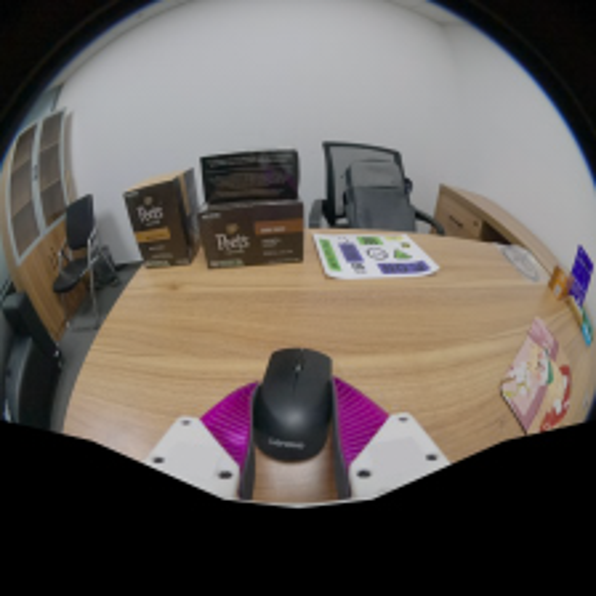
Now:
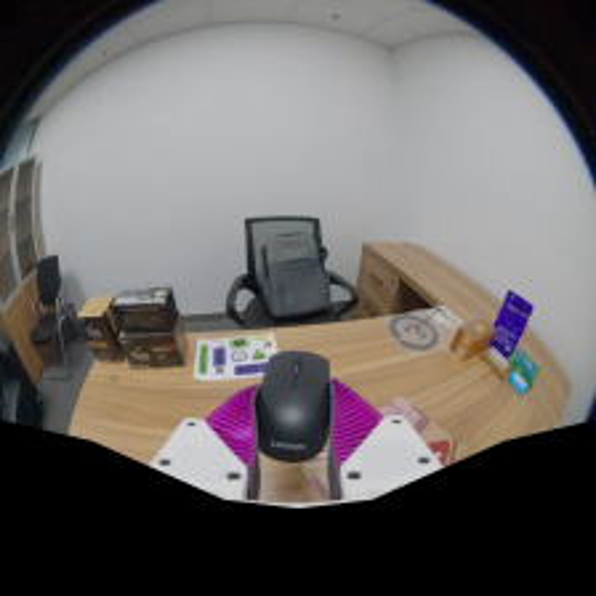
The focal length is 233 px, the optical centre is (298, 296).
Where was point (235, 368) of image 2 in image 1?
[379, 266]
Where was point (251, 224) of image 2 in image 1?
[330, 148]
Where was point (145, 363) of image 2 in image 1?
[235, 257]
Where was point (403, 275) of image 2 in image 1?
[487, 216]
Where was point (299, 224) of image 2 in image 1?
[380, 154]
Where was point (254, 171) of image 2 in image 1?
[324, 103]
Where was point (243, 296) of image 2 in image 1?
hidden
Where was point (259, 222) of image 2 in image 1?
[338, 146]
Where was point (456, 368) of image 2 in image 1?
[556, 304]
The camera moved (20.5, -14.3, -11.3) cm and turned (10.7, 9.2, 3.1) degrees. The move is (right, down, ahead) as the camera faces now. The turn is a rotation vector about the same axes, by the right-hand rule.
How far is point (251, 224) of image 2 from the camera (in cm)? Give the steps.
Same point in image 1: (330, 148)
Lens distortion: too large to triangulate
Estimated depth: about 118.2 cm
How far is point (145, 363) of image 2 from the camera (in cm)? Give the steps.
Same point in image 1: (235, 257)
Lens distortion: too large to triangulate
Estimated depth: about 42.7 cm
